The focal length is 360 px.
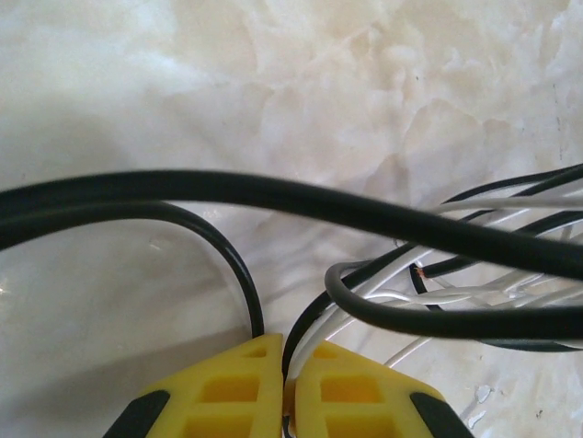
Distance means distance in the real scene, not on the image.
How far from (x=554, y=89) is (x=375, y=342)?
15.7 centimetres

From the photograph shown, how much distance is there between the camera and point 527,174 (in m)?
0.16

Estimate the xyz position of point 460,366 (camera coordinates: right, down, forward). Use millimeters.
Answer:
(63, 56, 135)

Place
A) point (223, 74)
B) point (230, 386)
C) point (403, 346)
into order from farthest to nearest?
point (403, 346)
point (223, 74)
point (230, 386)

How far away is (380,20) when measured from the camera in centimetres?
12.2

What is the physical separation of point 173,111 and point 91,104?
0.02 m

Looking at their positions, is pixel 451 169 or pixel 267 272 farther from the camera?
pixel 451 169

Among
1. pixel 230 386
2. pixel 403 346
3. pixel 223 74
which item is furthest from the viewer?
pixel 403 346

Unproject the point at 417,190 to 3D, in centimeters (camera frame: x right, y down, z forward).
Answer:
(4.4, -1.0, 12.7)

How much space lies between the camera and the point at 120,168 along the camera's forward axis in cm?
8.1

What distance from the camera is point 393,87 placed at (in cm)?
12.4

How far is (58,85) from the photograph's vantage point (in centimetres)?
7.6

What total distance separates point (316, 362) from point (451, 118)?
108mm

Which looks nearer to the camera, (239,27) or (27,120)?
(27,120)

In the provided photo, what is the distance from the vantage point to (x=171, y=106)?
87 millimetres

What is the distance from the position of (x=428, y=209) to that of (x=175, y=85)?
3.66 inches

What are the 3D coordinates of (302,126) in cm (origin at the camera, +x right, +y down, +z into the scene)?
(0.3, -2.7, 10.5)

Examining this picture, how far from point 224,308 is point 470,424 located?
0.11 m

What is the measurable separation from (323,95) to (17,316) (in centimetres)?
9.4

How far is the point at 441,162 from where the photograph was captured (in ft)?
0.44

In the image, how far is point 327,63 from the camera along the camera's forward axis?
11.1cm

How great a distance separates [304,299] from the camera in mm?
103

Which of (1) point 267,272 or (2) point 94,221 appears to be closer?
(2) point 94,221
